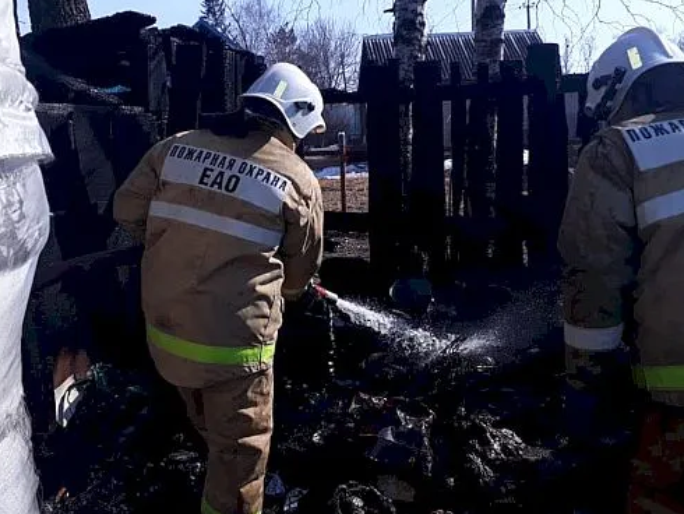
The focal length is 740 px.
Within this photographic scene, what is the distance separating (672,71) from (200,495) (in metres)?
2.78

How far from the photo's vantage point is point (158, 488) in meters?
3.67

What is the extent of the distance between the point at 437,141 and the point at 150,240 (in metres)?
3.66

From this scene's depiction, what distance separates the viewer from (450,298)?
6.21 m

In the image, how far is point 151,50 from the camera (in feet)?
16.0

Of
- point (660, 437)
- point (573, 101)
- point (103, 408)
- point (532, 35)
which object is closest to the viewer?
point (660, 437)

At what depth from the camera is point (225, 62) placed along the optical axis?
17.9 ft

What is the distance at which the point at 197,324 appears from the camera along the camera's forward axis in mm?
2895

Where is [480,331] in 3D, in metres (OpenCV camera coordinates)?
(1.07, 0.57, 5.74)

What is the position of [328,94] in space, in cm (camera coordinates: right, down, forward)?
(-12, -142, 647)

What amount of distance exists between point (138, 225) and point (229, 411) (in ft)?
3.16

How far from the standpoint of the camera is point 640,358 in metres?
2.39

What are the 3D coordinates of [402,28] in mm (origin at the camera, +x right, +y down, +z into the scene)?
(604, -2270, 7324)

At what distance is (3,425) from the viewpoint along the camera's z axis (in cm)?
98

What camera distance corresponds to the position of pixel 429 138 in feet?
20.5

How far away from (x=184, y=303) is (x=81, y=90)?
204 centimetres

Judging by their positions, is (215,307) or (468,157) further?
(468,157)

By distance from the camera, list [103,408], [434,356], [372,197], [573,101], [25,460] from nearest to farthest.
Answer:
1. [25,460]
2. [103,408]
3. [434,356]
4. [372,197]
5. [573,101]

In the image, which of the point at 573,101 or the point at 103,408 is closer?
the point at 103,408

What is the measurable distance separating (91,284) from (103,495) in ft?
3.86

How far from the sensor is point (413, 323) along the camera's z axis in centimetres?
577

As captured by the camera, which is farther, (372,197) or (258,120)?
(372,197)

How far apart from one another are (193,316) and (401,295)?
3211 mm
